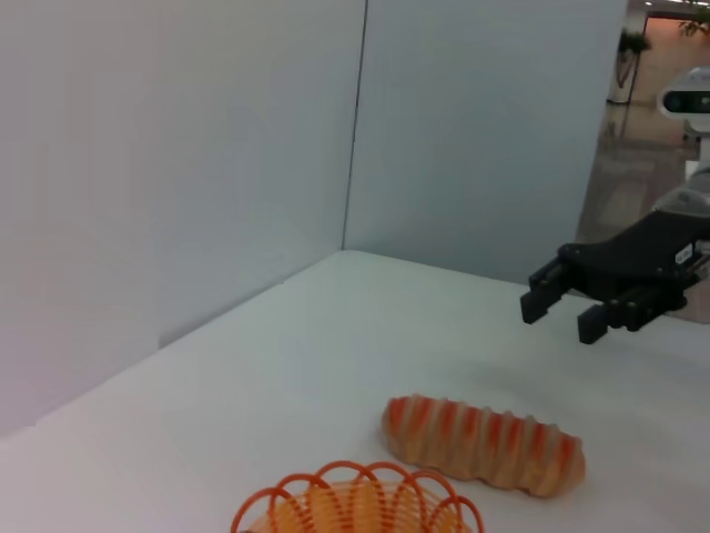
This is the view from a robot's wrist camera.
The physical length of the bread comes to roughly one hundred thirty-nine millimetres.
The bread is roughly forty-seven millimetres across.
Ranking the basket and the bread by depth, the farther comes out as the bread.
